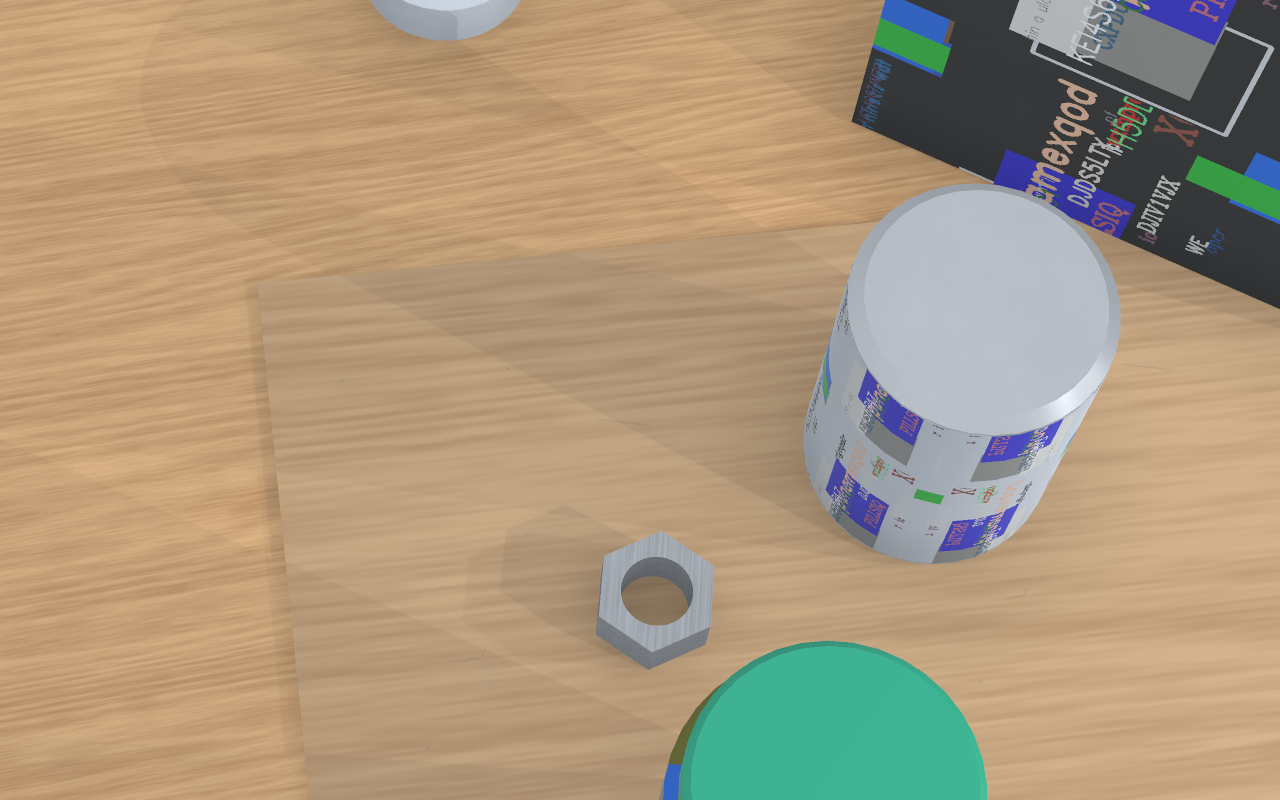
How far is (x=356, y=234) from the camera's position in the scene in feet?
2.98

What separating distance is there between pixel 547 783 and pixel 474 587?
6.2 centimetres

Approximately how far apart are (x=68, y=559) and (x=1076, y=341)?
299 millimetres

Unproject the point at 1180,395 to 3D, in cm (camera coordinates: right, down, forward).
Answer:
(16.5, -0.1, 90.2)

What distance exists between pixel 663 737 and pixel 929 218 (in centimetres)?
17.1

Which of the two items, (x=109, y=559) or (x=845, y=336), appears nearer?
(x=845, y=336)

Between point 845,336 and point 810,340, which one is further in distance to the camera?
point 810,340

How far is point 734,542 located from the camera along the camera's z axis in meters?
0.87

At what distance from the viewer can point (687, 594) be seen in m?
0.86

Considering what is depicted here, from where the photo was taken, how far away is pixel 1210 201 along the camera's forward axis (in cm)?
87.8

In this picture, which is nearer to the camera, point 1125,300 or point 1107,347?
point 1107,347

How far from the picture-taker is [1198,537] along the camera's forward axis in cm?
88.4

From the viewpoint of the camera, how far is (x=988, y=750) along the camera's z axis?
855mm

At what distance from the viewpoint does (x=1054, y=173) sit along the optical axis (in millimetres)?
903

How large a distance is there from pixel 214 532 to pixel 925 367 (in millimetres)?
224

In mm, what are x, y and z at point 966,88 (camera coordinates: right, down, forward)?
(98, -93, 883)

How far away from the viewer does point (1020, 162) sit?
907 millimetres
